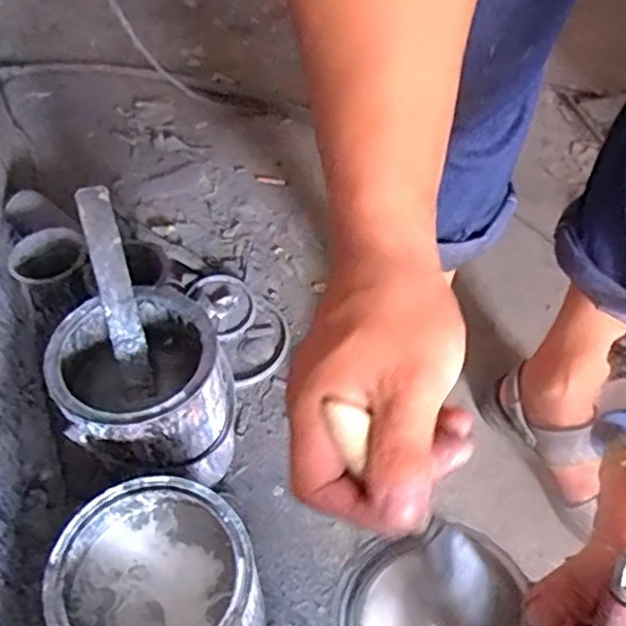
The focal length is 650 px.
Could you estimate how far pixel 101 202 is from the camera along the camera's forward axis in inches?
25.39

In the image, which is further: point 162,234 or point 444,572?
point 162,234

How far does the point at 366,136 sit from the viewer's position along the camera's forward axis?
0.280m

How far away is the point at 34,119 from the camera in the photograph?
4.045 ft

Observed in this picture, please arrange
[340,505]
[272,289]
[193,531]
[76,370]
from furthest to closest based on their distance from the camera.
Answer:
[272,289]
[76,370]
[193,531]
[340,505]

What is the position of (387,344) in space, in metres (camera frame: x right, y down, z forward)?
(0.028, 0.013, 0.250)

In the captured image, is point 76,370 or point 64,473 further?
point 64,473

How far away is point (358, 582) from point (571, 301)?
460mm

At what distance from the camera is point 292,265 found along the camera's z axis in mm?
993

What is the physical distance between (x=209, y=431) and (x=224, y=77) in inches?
34.34

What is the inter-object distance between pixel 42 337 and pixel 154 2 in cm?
94.5

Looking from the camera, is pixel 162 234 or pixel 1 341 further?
pixel 162 234

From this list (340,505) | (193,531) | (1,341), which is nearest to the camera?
(340,505)

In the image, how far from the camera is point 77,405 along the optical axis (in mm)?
592

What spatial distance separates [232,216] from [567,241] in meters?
0.562

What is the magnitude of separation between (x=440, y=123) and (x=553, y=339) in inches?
18.97

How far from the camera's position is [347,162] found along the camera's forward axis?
0.281 m

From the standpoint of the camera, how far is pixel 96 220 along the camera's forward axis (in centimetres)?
64.1

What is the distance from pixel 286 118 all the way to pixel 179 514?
842 mm

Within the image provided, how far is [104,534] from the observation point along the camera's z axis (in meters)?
0.577

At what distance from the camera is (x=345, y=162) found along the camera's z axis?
0.281 metres

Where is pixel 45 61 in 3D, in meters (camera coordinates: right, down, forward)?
(-0.555, -0.515, 1.381)

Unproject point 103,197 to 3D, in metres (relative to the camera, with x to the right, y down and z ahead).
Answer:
(-0.207, -0.112, 0.647)
